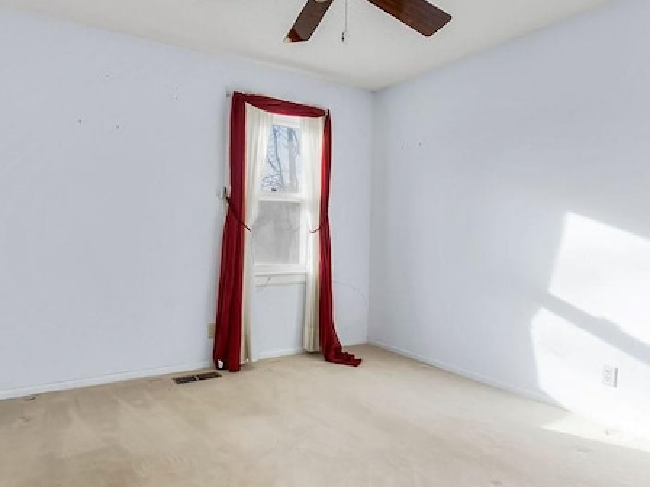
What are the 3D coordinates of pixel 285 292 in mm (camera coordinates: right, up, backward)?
(-339, -399, -3825)

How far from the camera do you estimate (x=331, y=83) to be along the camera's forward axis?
3.98 metres

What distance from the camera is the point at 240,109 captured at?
3.36 m

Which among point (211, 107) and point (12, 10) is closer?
point (12, 10)

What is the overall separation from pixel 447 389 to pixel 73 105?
306 centimetres

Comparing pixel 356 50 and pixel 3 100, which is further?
pixel 356 50

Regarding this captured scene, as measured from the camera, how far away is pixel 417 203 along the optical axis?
388cm

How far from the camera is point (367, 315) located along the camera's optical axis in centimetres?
435

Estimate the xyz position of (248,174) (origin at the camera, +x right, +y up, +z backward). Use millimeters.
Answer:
(-583, 524, -3450)

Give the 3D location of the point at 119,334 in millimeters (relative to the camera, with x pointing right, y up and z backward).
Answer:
(-1385, -609, -3039)

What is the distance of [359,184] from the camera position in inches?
167

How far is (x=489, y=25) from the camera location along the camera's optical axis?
115 inches

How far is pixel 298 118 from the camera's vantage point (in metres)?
3.75

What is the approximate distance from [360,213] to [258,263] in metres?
1.10

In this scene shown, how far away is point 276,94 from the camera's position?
3.66 metres

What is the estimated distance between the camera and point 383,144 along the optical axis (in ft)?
13.7

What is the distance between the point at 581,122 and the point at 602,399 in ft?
5.21

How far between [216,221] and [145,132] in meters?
0.80

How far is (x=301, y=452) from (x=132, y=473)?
0.76m

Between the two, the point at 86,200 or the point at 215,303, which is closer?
the point at 86,200

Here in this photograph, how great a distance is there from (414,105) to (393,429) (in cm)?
258
